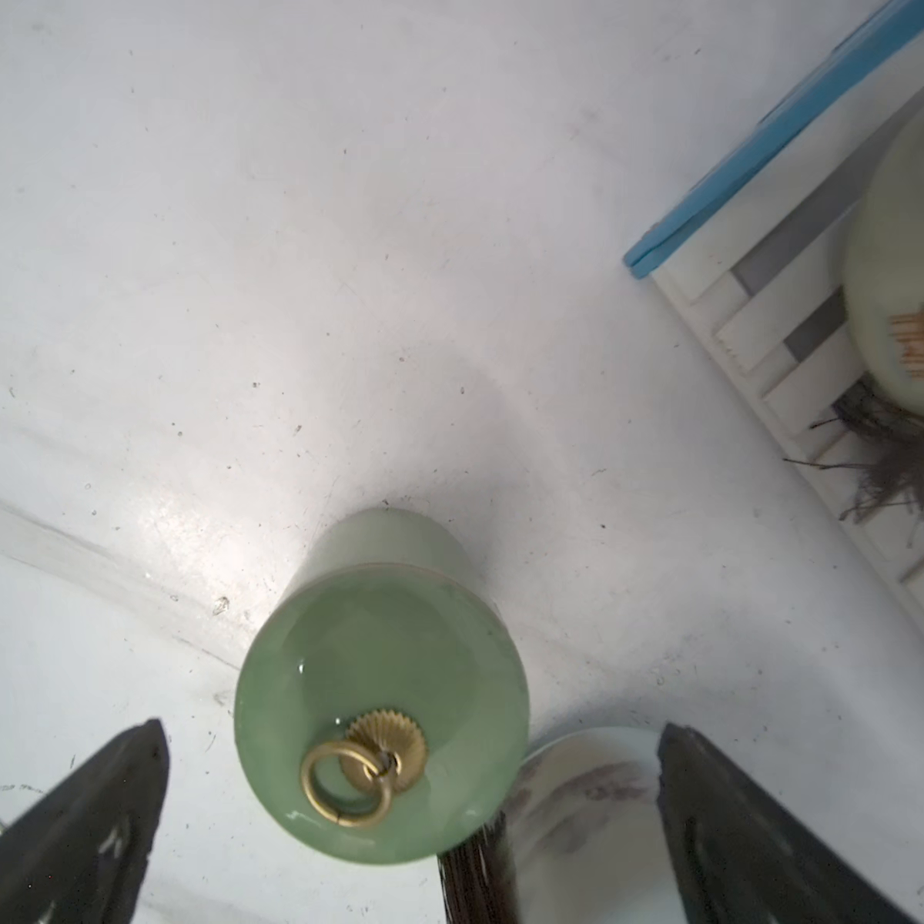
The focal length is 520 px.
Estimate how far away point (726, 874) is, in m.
0.078
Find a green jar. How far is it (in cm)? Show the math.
Pixel: (382, 637)
Edges: (269, 619), (515, 774)
Size in pixels = √((515 - 269)² + (774 - 619)²) = 291 px
Physical size ≈ 7.3 cm
Depth = focal length · physical size / size in pixels = 520 · 7.3 / 291 = 13.0 cm
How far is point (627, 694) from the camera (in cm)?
22.5
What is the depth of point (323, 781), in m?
0.126
